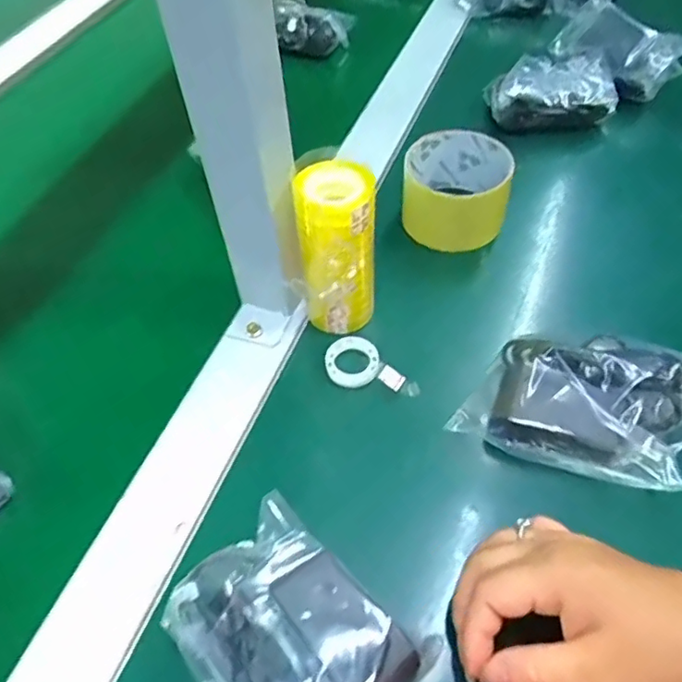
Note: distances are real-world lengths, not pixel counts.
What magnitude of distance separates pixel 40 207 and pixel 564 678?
0.549 metres

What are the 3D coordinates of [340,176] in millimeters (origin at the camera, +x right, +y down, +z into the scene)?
(0, -99, 358)

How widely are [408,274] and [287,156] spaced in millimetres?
220

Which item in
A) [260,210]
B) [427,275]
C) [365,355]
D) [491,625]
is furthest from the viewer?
[427,275]

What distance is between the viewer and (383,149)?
0.555 meters

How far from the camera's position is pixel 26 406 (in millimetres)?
559

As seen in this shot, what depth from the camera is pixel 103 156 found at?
54.6cm

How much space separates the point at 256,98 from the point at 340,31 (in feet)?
1.401

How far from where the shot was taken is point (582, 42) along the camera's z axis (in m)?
0.586

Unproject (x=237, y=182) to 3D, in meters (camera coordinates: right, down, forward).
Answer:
(-0.060, -0.092, 0.343)

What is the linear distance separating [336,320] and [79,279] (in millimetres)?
286

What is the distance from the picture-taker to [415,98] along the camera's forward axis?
1.970 ft

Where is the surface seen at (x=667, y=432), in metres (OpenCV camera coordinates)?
(0.193, 0.054, 0.351)

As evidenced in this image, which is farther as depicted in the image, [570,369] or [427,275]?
[427,275]

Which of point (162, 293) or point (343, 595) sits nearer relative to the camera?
point (343, 595)

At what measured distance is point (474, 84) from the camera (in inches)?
25.66

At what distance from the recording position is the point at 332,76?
0.679m

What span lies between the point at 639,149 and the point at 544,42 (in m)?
0.168

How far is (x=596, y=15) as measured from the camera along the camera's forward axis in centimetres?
58.4

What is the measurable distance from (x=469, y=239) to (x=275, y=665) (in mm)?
328

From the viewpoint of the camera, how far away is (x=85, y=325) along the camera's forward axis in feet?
1.841

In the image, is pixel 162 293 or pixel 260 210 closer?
pixel 260 210

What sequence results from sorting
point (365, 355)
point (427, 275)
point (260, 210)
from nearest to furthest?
point (260, 210) < point (365, 355) < point (427, 275)
